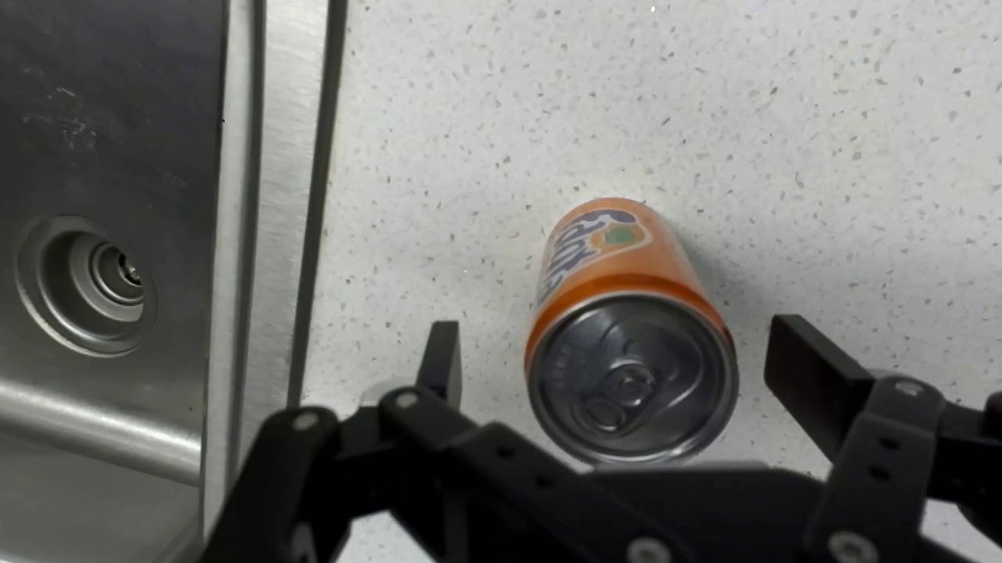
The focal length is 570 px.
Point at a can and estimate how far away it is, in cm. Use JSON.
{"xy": [631, 362], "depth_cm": 14.6}
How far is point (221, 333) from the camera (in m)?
0.276
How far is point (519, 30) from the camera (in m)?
0.219
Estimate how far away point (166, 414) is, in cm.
42.8
